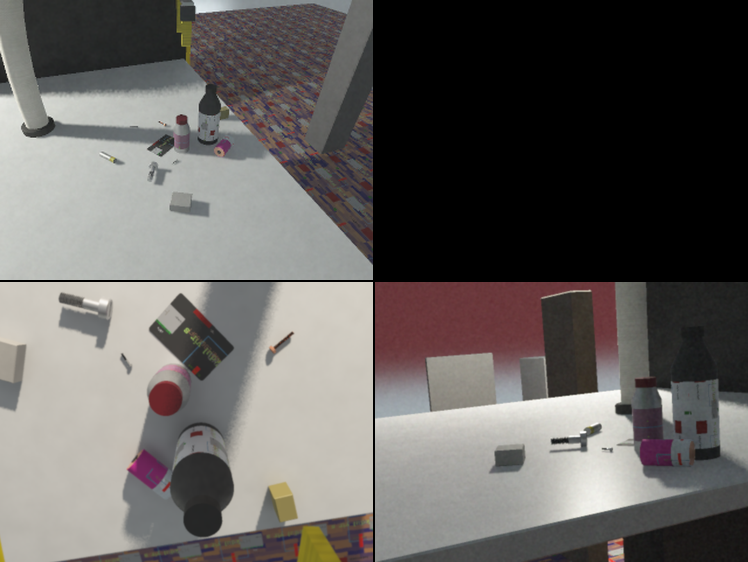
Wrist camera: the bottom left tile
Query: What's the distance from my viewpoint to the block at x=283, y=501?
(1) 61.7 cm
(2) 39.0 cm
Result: (2) 39.0 cm
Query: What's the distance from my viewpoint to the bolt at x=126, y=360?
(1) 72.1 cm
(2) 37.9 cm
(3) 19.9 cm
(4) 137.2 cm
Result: (2) 37.9 cm
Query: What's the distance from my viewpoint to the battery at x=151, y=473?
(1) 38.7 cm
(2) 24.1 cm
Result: (1) 38.7 cm
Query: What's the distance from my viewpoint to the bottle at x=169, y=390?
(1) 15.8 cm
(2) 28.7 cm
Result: (2) 28.7 cm
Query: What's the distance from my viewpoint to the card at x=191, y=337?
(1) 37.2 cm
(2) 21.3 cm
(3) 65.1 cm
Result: (1) 37.2 cm
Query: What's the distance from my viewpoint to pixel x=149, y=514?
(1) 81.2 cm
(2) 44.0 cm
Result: (2) 44.0 cm
